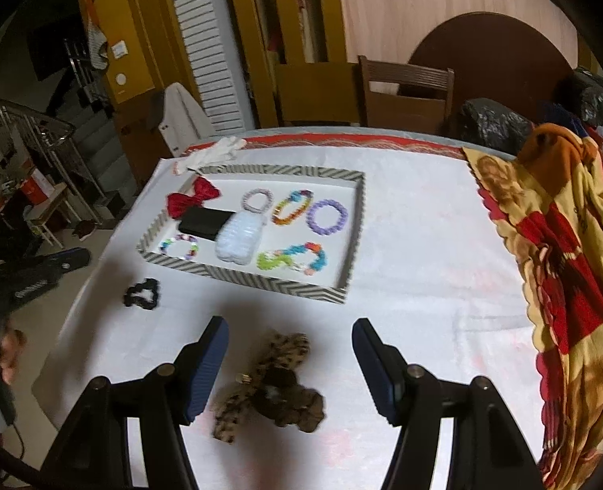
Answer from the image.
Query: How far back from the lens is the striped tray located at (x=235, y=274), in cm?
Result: It's about 29.0 cm away.
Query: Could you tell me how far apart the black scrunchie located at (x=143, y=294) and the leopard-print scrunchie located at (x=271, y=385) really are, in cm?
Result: Straight line: 24.5 cm.
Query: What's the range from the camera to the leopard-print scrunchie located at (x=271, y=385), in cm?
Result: It's about 21.3 cm away.
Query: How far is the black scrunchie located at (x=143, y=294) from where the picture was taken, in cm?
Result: Depth: 31.5 cm.
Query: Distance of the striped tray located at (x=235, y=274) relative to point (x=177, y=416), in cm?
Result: approx 23.8 cm
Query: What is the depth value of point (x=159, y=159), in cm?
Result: The depth is 101.6 cm.
